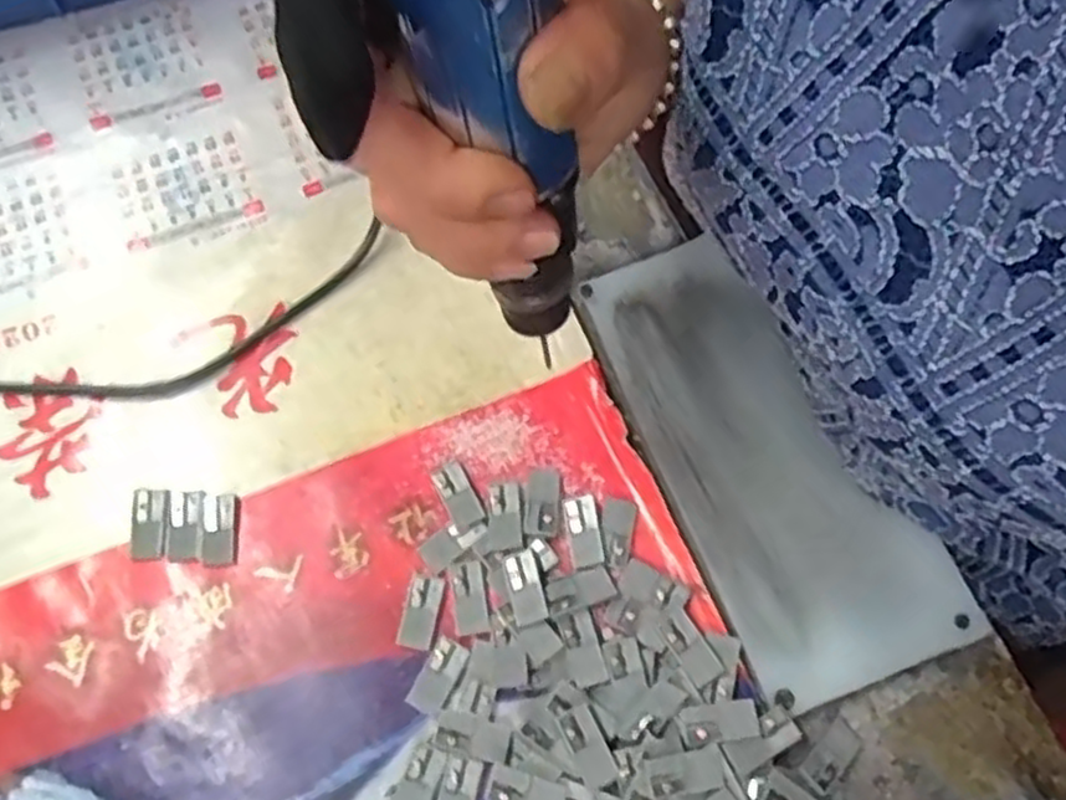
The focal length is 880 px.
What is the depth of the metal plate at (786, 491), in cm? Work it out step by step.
Opposite edges: (672, 250), (885, 679)
True span ≈ 20.0 cm
Apparent span = √((885 − 672)² + (679 − 250)²) = 479 px
Depth = focal length × true span ÷ apparent span = 880 × 20.0 ÷ 479 = 36.7 cm
